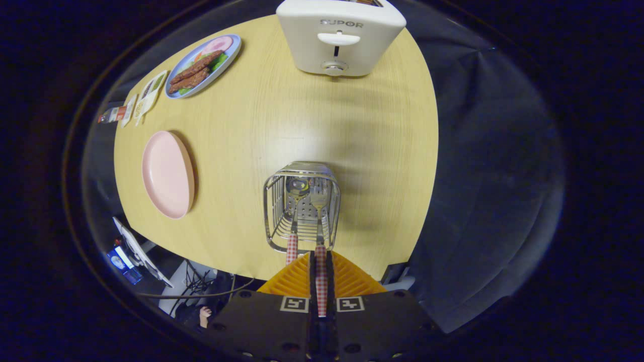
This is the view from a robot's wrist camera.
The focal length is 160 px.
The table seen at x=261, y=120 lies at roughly 0.224 m from the camera.
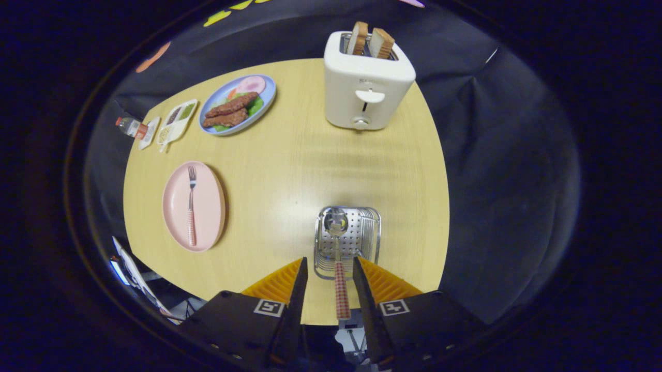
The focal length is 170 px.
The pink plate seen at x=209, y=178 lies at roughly 0.266 m from the camera.
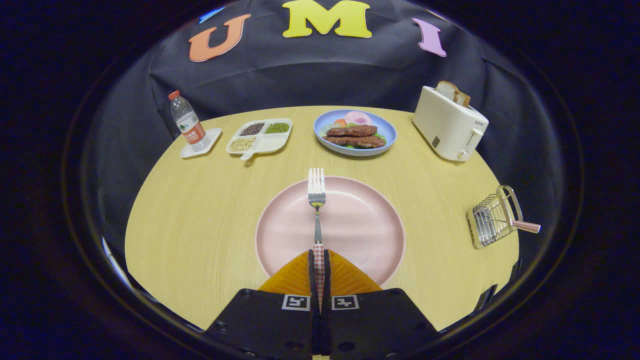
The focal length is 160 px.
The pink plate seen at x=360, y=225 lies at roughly 0.222 m from the camera.
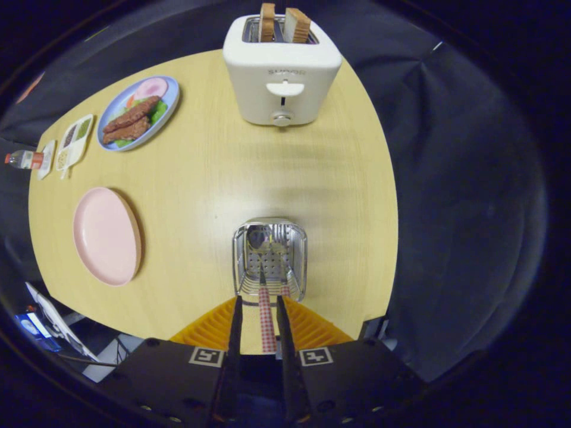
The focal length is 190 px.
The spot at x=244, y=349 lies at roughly 0.272 m from the camera.
